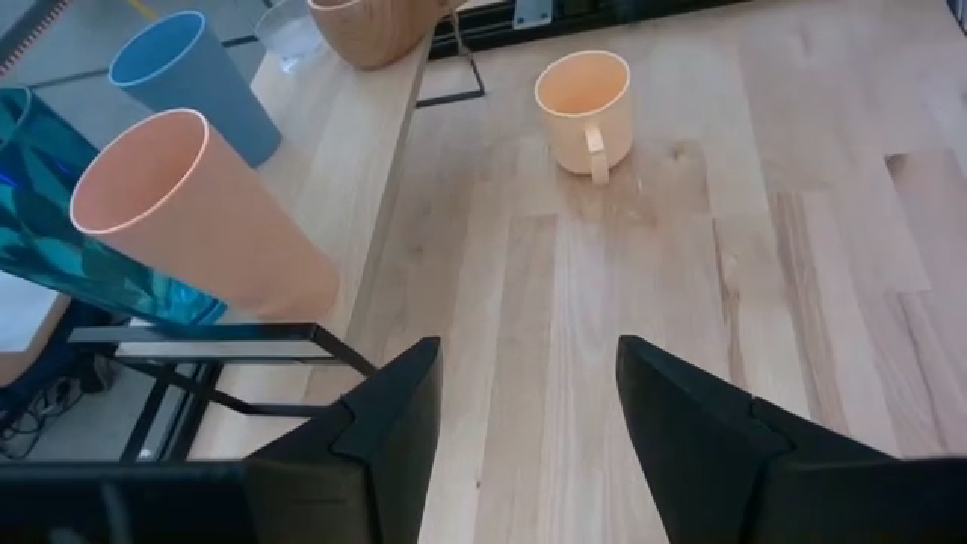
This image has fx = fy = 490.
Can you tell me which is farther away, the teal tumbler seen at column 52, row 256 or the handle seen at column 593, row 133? the handle
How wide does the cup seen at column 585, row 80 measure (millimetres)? about 80 mm
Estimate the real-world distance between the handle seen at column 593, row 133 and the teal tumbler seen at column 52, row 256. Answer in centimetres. about 38.1 cm
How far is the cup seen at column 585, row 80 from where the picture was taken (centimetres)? about 47.7 cm
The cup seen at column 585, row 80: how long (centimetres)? about 11.3 cm
